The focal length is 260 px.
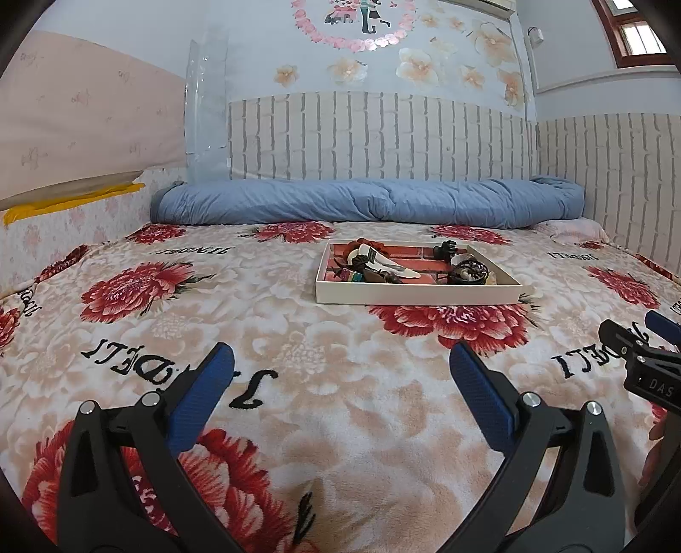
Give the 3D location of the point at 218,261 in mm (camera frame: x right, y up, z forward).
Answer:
(-264, 20, 532)

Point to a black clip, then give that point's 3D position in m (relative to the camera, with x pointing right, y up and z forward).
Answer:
(445, 247), at (0.225, 0.050, 0.531)

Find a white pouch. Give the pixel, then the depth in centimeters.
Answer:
(385, 264), 46.5 centimeters

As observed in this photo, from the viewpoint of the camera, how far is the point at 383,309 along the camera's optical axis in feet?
1.179

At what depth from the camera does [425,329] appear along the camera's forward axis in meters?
0.312

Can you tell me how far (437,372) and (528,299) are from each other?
10.97 inches

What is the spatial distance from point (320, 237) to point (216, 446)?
25.37 inches

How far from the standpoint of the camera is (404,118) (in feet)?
3.866

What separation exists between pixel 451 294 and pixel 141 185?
1.174 metres

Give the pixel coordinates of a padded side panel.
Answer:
(64, 128)

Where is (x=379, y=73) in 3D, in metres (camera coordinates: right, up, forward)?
(0.204, 1.034, 1.086)

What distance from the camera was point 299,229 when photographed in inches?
31.72

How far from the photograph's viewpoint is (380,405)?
20.3cm

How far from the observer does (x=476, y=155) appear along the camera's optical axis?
1.230m

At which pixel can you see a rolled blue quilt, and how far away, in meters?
[366,204], 0.918 meters

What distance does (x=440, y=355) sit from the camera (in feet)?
0.862

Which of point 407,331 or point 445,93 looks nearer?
point 407,331

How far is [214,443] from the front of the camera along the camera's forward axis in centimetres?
15.0

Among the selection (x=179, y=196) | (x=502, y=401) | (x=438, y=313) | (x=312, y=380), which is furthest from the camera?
(x=179, y=196)

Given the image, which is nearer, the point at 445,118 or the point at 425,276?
the point at 425,276

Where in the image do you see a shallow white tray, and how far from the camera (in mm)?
(417, 295), 360 mm

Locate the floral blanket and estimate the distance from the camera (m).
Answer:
[213,298], 0.376 m

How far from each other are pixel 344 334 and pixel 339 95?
128.4 centimetres
